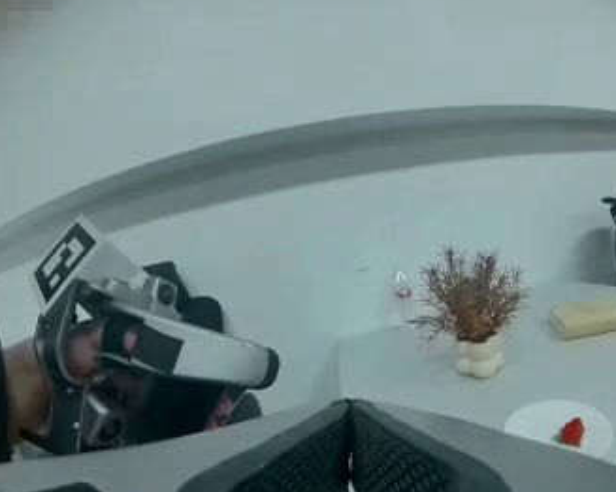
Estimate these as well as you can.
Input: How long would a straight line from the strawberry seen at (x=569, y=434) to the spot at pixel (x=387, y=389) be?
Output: Estimated: 0.367 m.
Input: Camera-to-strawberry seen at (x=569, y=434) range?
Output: It's 0.224 m away.
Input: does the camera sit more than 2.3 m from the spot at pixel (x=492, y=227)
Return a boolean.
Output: false
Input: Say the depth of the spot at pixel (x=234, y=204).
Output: Depth: 1.015 m.
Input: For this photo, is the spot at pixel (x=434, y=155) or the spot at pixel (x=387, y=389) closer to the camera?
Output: I'd say the spot at pixel (x=387, y=389).
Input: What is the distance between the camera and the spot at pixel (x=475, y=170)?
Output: About 0.968 m.
